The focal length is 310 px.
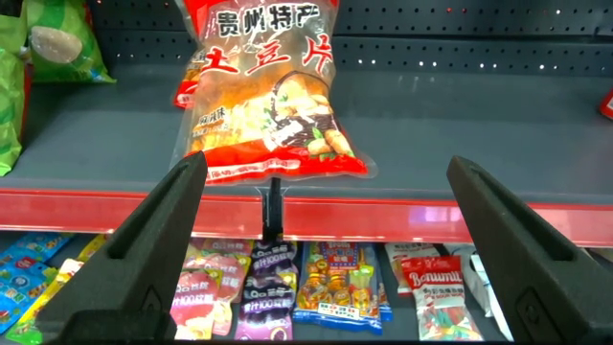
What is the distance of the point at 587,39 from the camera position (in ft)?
1.544

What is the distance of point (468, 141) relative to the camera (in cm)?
37.3

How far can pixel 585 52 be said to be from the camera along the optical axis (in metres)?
0.473

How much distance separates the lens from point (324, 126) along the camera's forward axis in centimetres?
28.5

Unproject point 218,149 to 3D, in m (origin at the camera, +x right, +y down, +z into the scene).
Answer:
(-0.078, -0.026, 0.281)

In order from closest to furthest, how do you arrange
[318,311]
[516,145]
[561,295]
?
[561,295], [516,145], [318,311]

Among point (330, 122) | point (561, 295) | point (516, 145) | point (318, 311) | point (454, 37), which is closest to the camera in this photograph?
point (561, 295)

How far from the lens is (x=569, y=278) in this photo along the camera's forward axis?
0.073 metres

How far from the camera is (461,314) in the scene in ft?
2.006

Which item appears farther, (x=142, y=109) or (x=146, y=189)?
(x=142, y=109)

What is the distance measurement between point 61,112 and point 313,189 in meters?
0.349

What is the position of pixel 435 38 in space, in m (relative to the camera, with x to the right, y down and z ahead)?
(0.197, -0.212, 0.471)

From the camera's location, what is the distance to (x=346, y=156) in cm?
29.7

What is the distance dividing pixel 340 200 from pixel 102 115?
32.4 centimetres

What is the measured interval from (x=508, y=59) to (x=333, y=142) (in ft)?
1.246

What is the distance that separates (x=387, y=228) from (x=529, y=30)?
406 millimetres

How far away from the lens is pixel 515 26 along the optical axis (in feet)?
1.526

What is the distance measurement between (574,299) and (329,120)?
0.234 meters

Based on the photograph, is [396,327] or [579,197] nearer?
[579,197]

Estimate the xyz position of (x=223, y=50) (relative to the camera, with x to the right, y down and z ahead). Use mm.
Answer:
(-82, -128, 311)

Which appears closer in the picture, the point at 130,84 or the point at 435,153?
the point at 435,153

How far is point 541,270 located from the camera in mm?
76

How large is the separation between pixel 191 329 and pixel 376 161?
1.611 ft
